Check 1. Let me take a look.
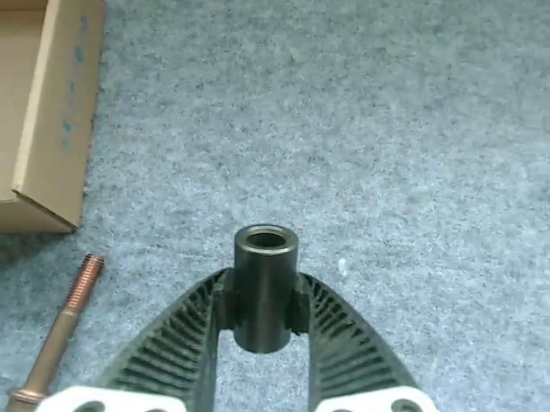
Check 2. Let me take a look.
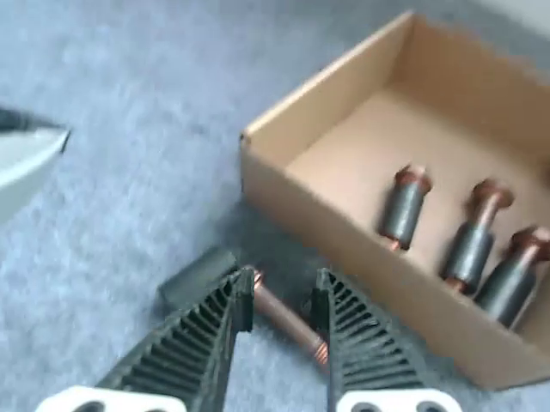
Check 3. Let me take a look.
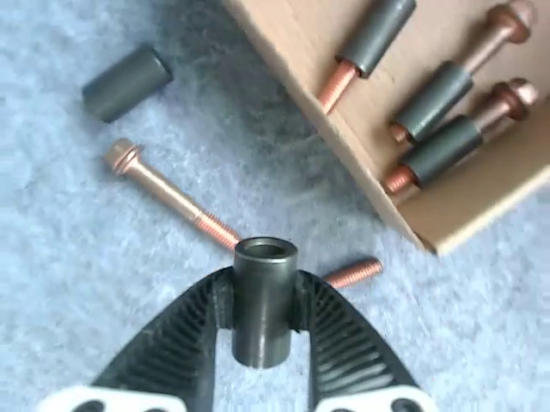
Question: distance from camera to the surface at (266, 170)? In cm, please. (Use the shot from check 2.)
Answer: 17.3 cm.

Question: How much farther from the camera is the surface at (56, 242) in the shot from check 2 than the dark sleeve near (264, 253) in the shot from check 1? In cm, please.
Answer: 9.0 cm.

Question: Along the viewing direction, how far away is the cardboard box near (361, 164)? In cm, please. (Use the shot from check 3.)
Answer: 13.9 cm.

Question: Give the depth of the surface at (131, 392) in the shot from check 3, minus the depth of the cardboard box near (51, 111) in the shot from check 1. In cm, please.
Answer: -11.0 cm.

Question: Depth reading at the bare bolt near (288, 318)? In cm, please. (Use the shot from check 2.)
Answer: 16.9 cm.

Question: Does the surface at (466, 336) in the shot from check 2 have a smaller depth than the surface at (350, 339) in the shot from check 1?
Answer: No.

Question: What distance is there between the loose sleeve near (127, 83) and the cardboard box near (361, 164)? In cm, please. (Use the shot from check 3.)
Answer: 10.0 cm.

